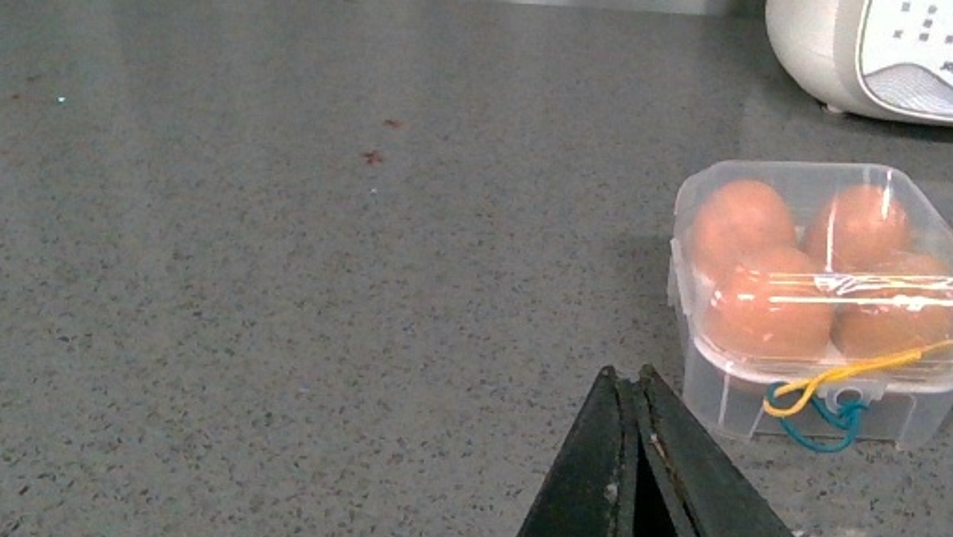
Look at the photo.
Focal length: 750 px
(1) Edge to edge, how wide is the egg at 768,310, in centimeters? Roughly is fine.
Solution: 4 cm
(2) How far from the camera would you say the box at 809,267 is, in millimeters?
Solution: 246 mm
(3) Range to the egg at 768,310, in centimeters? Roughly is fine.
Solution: 24 cm
